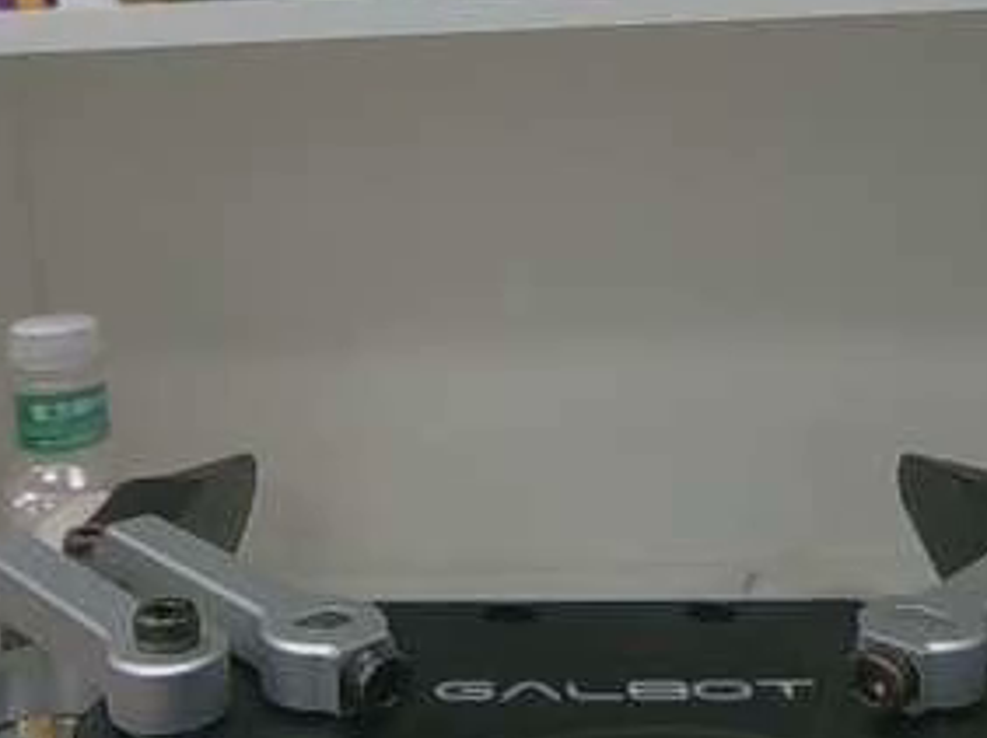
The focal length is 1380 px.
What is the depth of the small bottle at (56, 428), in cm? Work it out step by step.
Actual span ≈ 4.0 cm
Endpoints: (14, 427), (105, 431)
Apparent span = √((105 - 14)² + (431 - 427)²) = 91 px
Depth = focal length · actual span / apparent span = 1380 · 4.0 / 91 = 60.7 cm
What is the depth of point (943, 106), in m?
0.788
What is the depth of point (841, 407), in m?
0.813
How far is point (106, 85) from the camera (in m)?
0.827
